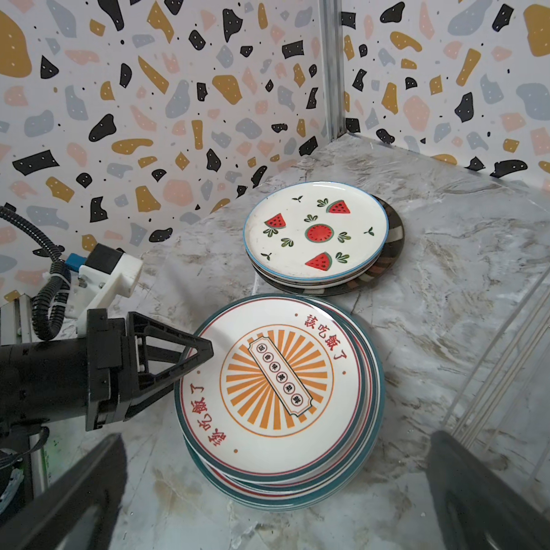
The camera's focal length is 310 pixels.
**Determine if the end effector, advanced 7.7 in along its pointing direction, would still be short of the watermelon plate at (316, 233). Reply YES or NO.**
YES

**How big is the sideways gap from the hand to the sunburst plate at (275, 375), and which way, in inches? Use signs: + is right.**
-0.2

**Exercise: find the lateral displacement from the fingertips to the watermelon plate at (316, 233). (in inches) Count right as positive.**
2.0

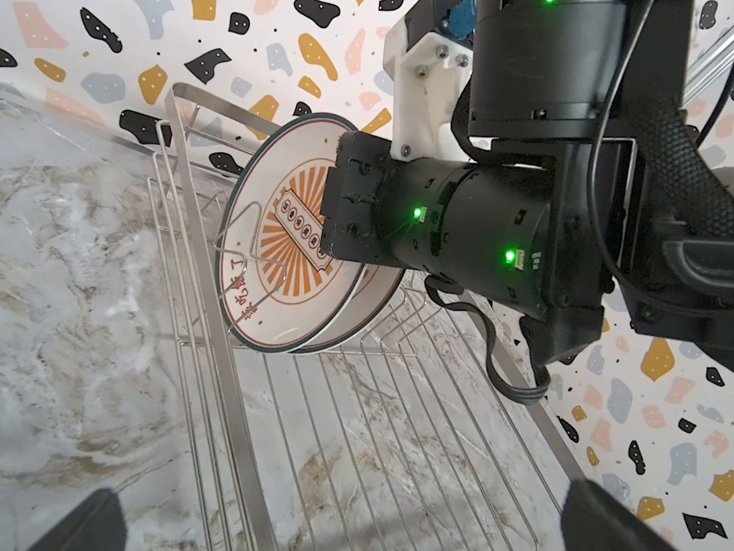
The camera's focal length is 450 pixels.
**Determine if the end effector, advanced 15 in along its pointing direction, would still be short of the held plate at (284, 265). Reply YES or NO.**
NO

**How big is the sideways gap from the hand to the held plate at (284, 265), and which way, in inches? Positive means right.**
-1.8

